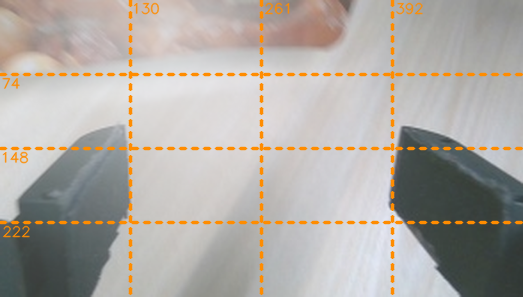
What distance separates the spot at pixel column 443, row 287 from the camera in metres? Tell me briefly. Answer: Somewhere near 0.172 m.
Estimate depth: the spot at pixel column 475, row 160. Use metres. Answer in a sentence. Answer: It's about 0.082 m away.
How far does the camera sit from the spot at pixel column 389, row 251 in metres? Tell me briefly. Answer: Around 0.174 m.
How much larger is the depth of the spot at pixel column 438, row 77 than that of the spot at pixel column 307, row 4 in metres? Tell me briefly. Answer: Looks like 0.047 m.
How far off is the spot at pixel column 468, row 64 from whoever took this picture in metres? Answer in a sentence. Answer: The depth is 0.234 m.
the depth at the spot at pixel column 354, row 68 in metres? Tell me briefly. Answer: Estimated at 0.217 m.
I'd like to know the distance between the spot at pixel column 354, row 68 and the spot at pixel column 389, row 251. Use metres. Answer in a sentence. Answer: They're about 0.098 m apart.
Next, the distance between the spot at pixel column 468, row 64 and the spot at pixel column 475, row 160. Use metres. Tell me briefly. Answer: Somewhere around 0.177 m.
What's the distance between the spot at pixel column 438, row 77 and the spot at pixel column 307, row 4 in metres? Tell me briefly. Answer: 0.095 m
